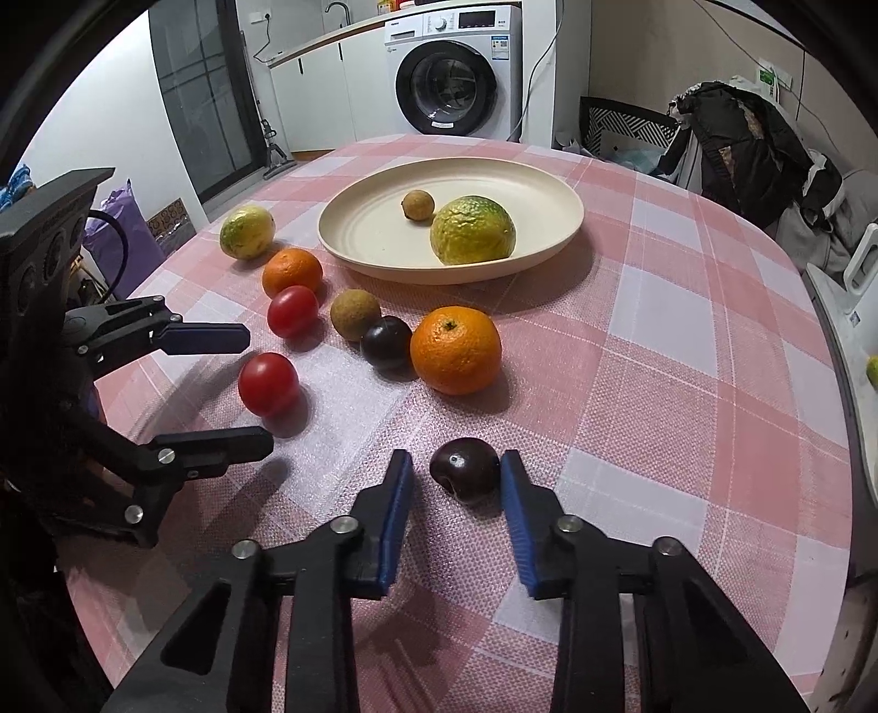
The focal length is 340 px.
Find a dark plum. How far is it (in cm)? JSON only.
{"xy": [466, 469], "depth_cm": 11.5}
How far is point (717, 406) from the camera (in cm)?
14.4
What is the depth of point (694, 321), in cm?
18.0
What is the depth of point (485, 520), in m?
0.12
